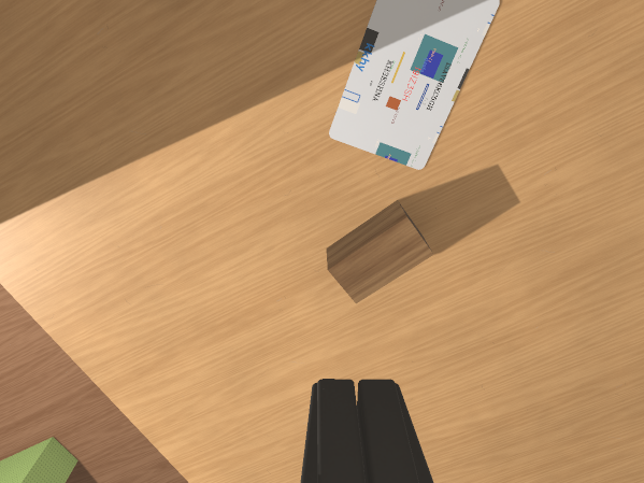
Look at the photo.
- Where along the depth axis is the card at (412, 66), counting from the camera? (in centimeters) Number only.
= 20.8
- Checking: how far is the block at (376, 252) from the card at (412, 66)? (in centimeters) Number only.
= 9.3
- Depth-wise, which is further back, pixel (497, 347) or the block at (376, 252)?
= pixel (497, 347)
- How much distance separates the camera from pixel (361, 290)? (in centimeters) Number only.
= 22.8
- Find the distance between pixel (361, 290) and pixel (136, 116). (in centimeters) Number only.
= 14.6
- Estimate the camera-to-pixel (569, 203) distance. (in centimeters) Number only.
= 23.9
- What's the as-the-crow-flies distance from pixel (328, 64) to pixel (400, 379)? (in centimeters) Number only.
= 20.0
